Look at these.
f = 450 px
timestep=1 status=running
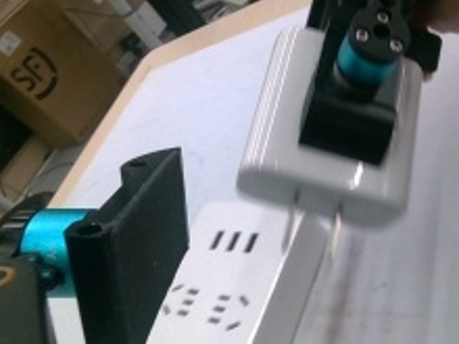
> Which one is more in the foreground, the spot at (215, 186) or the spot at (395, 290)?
The spot at (395, 290).
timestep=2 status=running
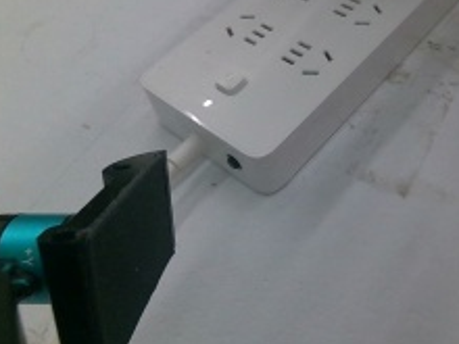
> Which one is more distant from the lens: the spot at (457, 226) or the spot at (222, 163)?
The spot at (222, 163).
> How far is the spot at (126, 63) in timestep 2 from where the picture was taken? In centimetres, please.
28.7 centimeters.
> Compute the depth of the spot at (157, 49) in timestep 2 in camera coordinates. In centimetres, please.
28.9 centimeters.
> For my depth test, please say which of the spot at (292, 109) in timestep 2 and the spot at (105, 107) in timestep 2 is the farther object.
The spot at (105, 107) in timestep 2.
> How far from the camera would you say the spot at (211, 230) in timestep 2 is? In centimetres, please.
20.8 centimeters.
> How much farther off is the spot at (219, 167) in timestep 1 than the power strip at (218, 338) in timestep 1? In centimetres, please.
15.2 centimeters.
